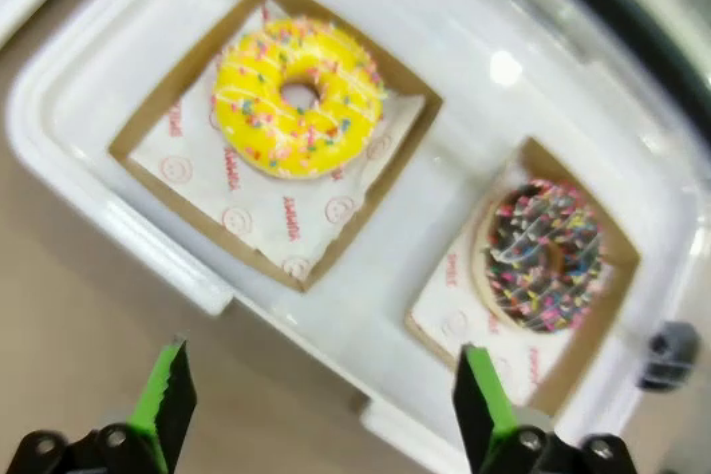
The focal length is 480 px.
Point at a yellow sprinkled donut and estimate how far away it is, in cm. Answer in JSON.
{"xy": [287, 141], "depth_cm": 24.8}
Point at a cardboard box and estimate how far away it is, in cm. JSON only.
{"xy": [399, 78], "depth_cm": 27.1}
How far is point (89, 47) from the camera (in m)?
0.255
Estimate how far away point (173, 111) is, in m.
0.267
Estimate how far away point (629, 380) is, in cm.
28.5
